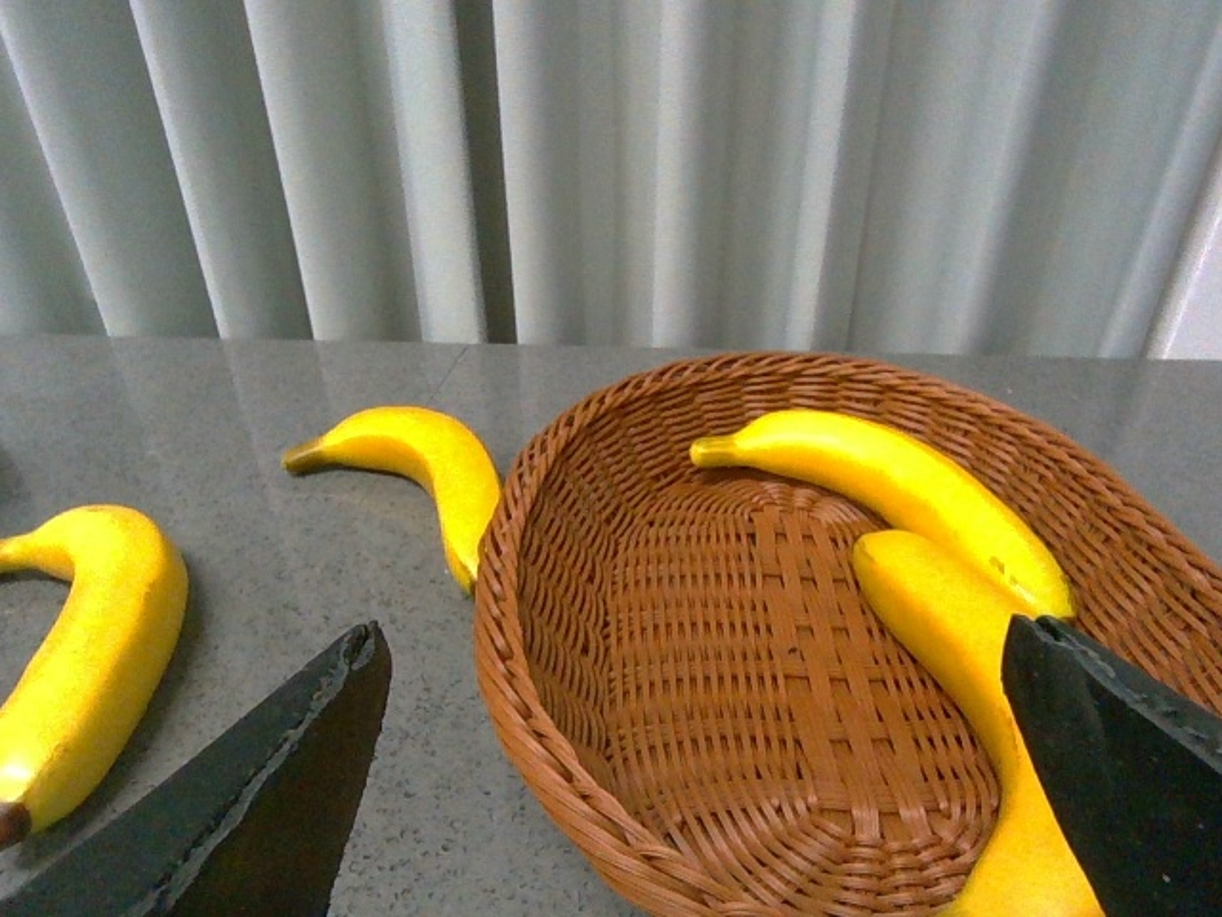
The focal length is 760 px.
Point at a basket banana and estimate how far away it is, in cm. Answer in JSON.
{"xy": [863, 459], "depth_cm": 37.1}
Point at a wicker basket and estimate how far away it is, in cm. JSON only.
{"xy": [707, 707], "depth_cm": 27.8}
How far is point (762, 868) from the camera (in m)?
0.225
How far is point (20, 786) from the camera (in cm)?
23.2
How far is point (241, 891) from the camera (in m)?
0.068
